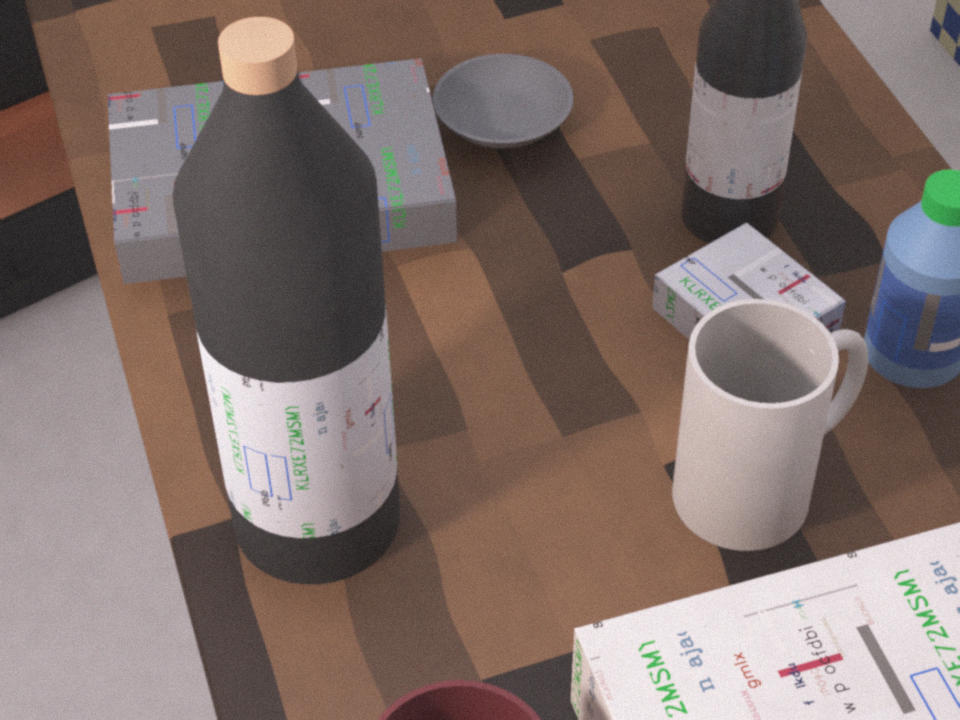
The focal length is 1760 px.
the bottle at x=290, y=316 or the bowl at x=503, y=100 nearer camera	the bottle
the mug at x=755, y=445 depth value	0.848 metres
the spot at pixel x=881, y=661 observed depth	0.790 metres
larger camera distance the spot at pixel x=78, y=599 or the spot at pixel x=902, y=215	the spot at pixel x=78, y=599
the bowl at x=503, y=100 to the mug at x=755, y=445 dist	0.390 metres
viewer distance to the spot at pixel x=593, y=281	1.045 metres
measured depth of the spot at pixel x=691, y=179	1.047 metres
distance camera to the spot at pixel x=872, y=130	1.136 metres
